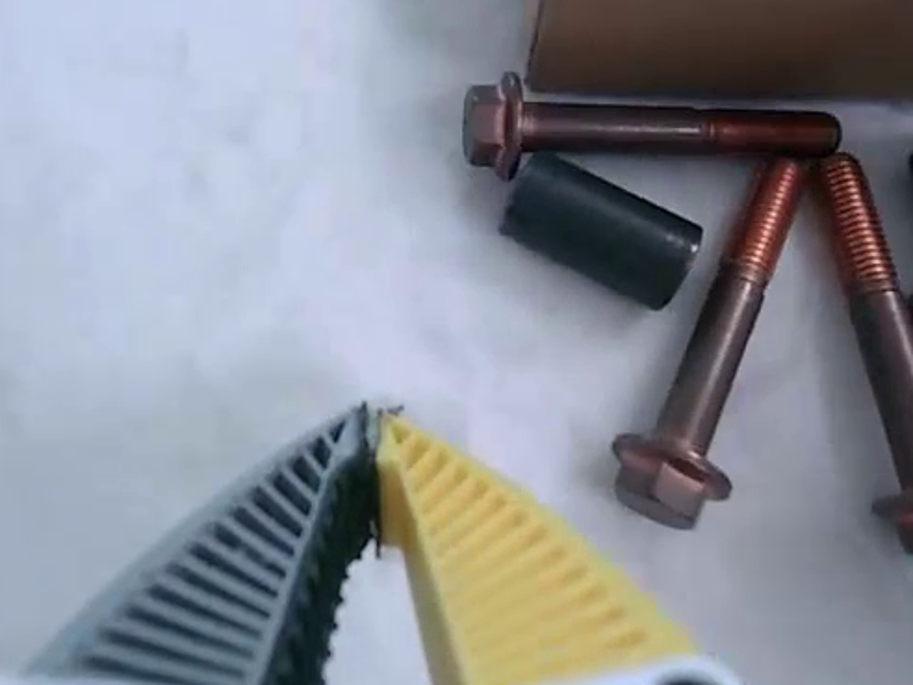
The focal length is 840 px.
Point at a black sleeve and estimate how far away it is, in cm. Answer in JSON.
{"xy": [600, 231], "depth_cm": 15.3}
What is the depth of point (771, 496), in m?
0.154
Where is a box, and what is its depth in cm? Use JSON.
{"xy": [754, 6], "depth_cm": 14.8}
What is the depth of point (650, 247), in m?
0.152
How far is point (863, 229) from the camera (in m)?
0.163
